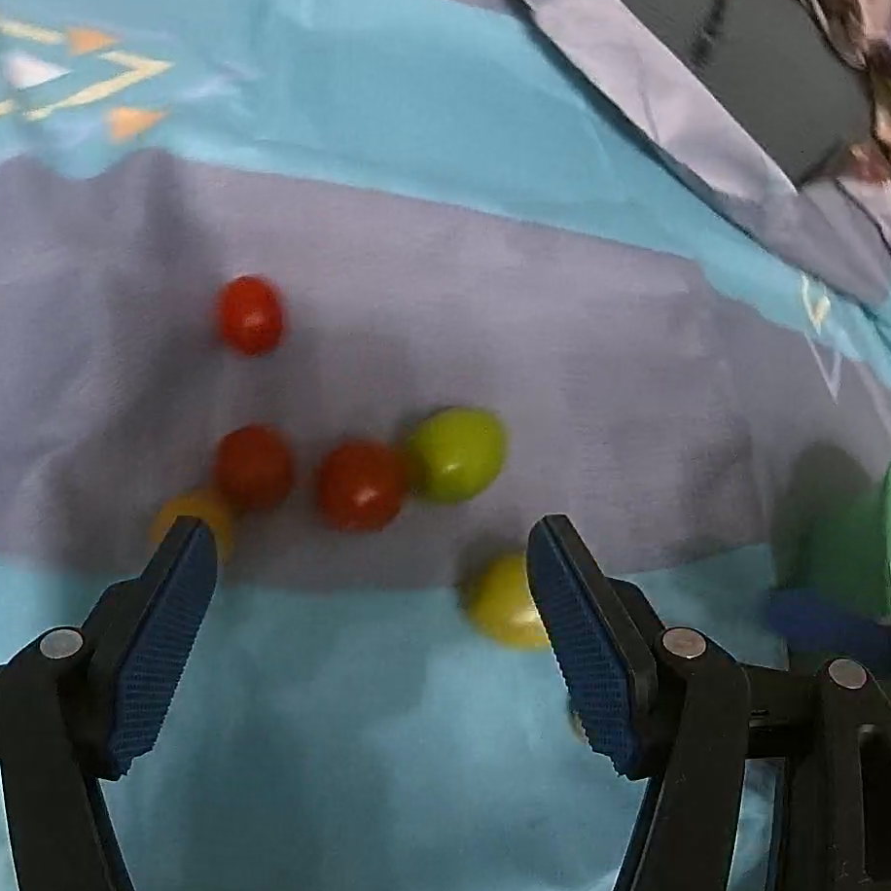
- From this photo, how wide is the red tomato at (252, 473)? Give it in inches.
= 1.0
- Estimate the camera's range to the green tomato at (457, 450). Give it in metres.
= 0.204
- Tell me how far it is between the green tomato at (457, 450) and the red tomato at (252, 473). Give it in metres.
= 0.070
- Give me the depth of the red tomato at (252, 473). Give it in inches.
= 7.2
